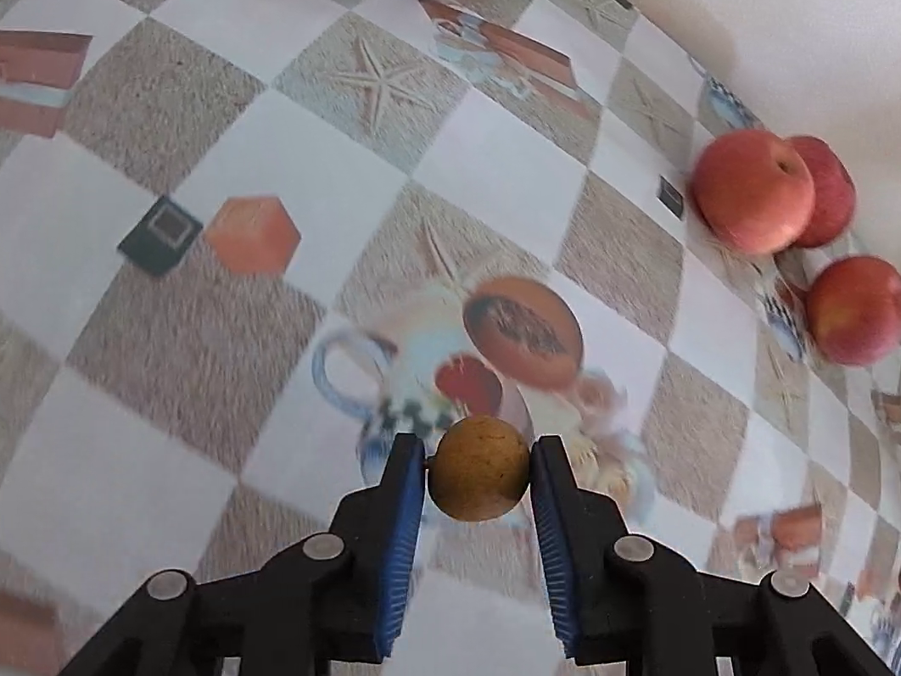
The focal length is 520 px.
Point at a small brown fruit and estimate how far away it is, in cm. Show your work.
Position in the image: (478, 467)
Endpoints: (478, 415), (478, 521)
Apparent span = 521 − 415 = 106 px
Real span ≈ 2.5 cm
Depth = focal length × real span / apparent span = 520 × 2.5 / 106 = 12.3 cm
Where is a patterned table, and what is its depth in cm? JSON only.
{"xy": [192, 190], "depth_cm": 15.8}
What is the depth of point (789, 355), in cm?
28.2
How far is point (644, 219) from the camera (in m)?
0.250
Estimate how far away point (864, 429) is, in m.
0.314
